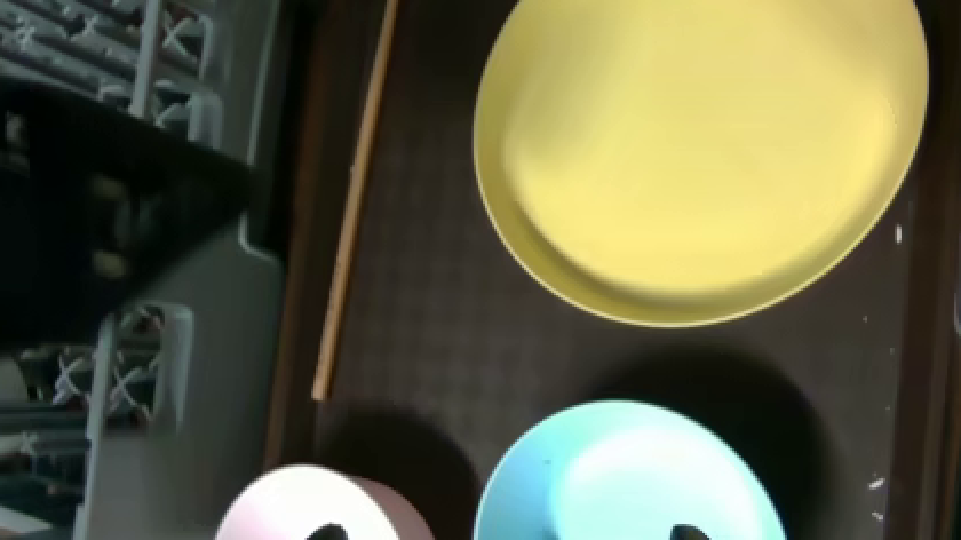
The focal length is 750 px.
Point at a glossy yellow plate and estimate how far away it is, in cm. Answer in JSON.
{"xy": [701, 104], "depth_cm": 31.8}
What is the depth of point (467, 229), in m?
0.36
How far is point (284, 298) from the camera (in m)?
0.41
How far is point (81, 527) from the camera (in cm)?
32.6
